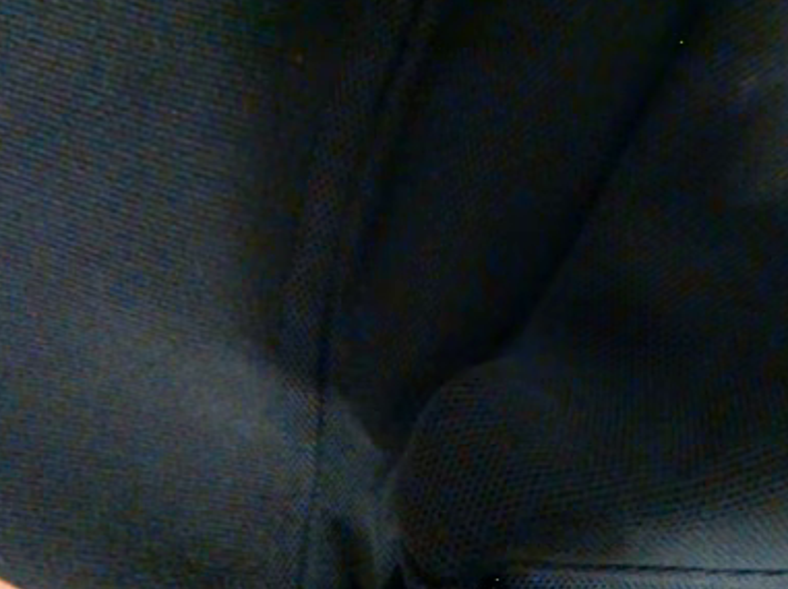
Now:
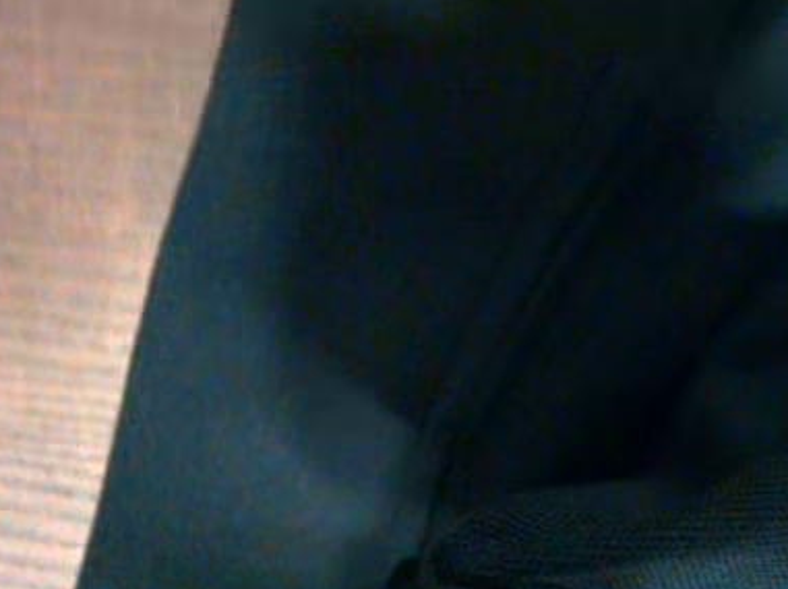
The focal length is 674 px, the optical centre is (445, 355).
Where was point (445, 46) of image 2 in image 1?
out of view
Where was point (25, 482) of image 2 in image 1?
out of view
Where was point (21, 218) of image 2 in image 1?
out of view
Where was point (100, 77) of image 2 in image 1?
out of view
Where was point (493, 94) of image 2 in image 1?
out of view
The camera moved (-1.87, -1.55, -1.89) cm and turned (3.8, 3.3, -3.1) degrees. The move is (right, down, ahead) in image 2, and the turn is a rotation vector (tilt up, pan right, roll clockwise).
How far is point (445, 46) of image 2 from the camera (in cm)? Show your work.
Same point in image 1: out of view, so can't triangulate
Depth by eye ≈ 11.1 cm
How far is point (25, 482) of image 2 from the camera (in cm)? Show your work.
Same point in image 1: out of view, so can't triangulate
Depth by eye ≈ 13.8 cm
